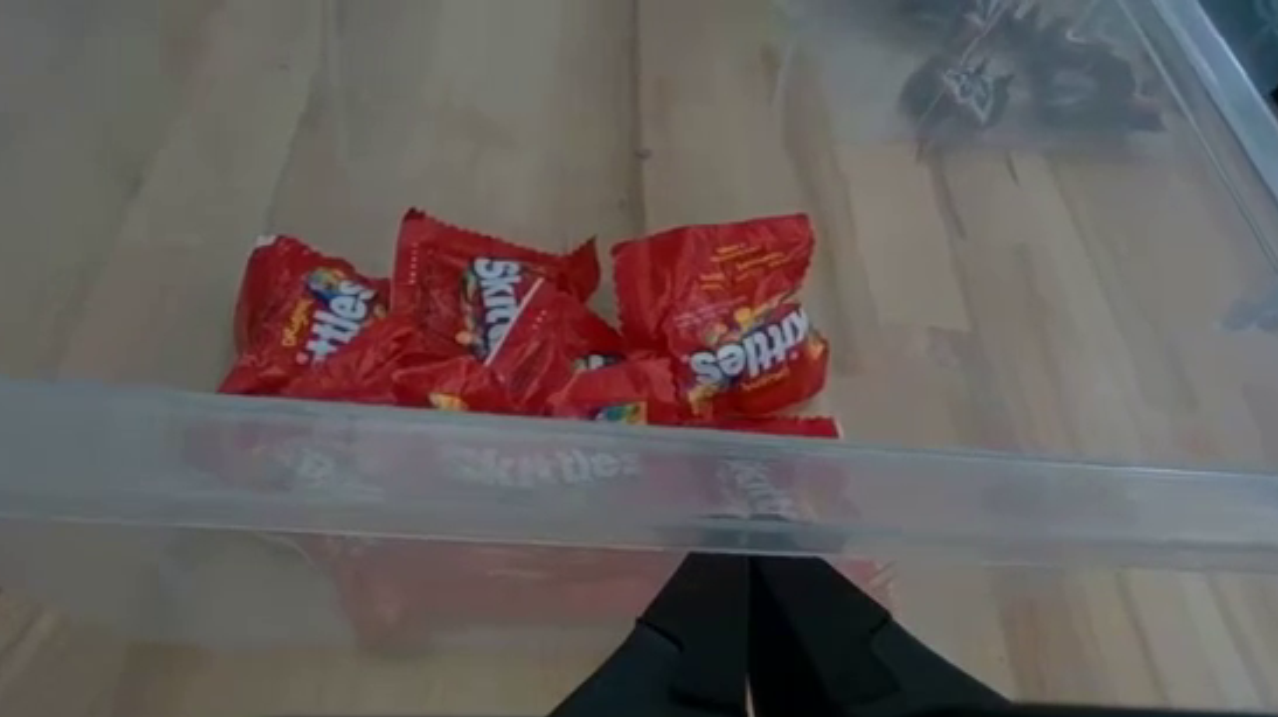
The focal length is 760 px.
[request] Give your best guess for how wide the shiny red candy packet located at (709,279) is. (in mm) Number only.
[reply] 59
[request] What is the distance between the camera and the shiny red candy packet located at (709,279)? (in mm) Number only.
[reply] 239
